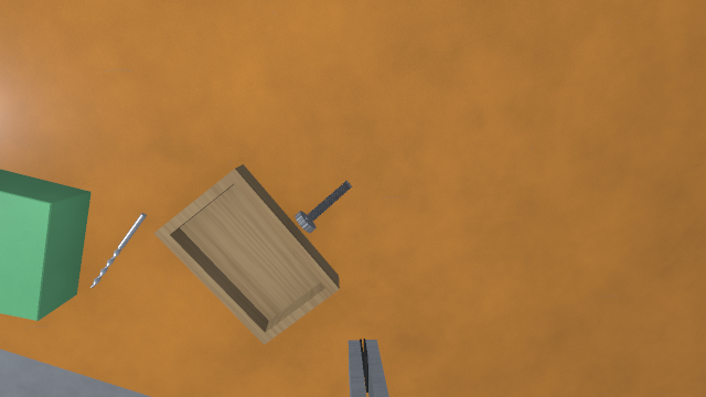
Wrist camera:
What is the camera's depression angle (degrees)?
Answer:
77°
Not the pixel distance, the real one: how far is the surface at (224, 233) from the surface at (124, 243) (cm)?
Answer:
6.2 cm
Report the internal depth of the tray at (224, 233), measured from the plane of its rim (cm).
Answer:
1.3 cm
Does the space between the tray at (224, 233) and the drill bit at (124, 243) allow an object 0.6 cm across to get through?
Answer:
yes
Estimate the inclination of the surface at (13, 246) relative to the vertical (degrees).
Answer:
90°
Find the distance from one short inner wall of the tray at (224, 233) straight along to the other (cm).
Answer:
8.1 cm
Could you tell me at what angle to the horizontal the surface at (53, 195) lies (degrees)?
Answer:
90°
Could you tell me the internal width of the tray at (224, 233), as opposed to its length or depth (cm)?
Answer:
4.7 cm
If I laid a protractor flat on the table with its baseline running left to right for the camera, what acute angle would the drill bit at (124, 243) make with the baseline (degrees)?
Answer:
51°
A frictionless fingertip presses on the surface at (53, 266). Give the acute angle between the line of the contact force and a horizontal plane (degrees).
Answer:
0°
